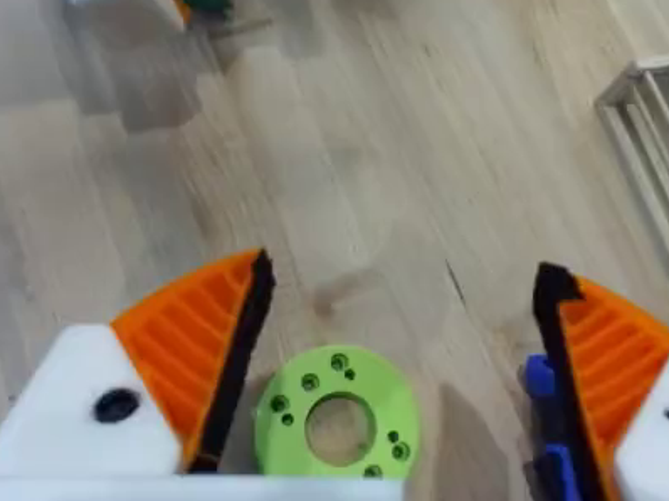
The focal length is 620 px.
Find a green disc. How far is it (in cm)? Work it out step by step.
Location: (338, 370)
Edge pixels: (258, 409), (417, 414)
Span in pixels = √((417 − 258)² + (414 − 409)²) = 159 px
Real span ≈ 8.5 cm
Distance = focal length × real span / span in pixels = 620 × 8.5 / 159 = 33.1 cm
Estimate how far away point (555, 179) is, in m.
0.434
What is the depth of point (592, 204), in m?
0.433
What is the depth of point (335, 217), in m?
0.385
